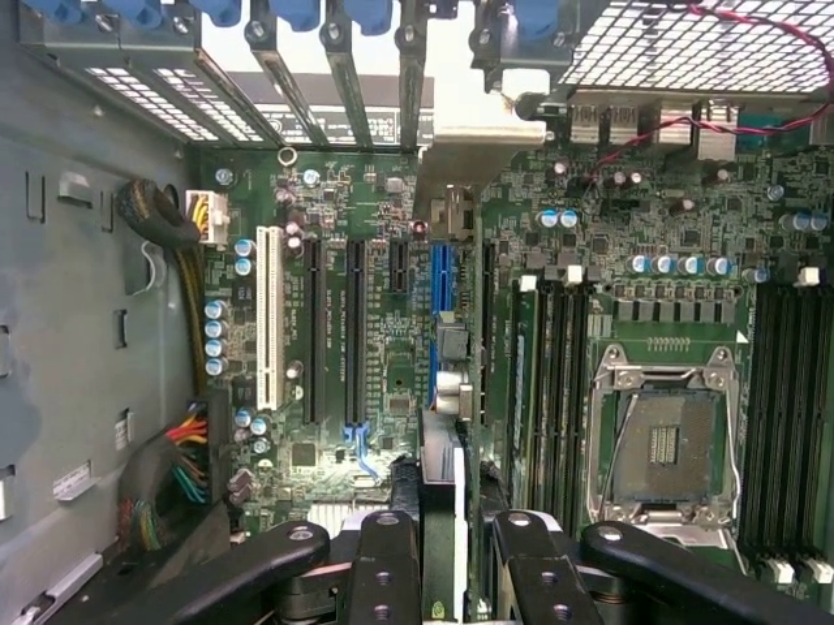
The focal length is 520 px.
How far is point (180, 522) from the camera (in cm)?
21.1
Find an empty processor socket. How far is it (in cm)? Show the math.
Position in the image: (666, 443)
Opposite edges: (662, 516), (666, 360)
Size in pixels = √((666 - 662)² + (516 - 360)²) = 156 px
Actual size ≈ 8.0 cm
Depth = focal length × actual size / size in pixels = 520 × 8.0 / 156 = 26.7 cm
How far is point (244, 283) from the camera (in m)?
0.247
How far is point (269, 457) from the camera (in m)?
0.256
